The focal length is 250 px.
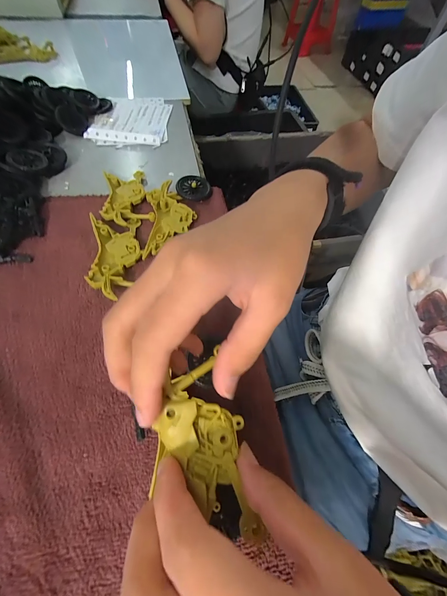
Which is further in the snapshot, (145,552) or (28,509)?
(28,509)

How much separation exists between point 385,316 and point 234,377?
0.163m

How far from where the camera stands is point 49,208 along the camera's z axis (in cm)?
27.2

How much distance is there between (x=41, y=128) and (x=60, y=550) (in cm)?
42.4

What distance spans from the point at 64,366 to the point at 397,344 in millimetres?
267

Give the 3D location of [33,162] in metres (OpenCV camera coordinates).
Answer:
(-0.214, -0.153, 0.285)

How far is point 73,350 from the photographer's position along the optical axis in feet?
0.641

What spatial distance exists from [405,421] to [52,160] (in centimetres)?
45.8

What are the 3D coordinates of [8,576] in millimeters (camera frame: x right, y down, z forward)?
(-113, 147, 133)

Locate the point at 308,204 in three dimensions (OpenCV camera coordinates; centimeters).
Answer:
(5.0, -5.6, 15.1)

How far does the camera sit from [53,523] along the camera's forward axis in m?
0.145

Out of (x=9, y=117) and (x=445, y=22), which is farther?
(x=445, y=22)

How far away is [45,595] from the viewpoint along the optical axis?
131mm

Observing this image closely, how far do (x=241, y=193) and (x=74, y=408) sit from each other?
600mm

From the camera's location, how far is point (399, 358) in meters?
0.214

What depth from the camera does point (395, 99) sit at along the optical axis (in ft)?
0.684

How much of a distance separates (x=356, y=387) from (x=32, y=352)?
28.6 cm

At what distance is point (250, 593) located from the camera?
0.236ft

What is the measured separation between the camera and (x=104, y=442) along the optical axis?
167 mm

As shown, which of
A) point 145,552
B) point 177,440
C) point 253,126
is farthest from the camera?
point 253,126

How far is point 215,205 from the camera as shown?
0.283 metres

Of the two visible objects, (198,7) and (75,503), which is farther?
(198,7)

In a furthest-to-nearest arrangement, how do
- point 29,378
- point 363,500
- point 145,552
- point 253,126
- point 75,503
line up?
point 253,126 > point 363,500 > point 29,378 > point 75,503 > point 145,552
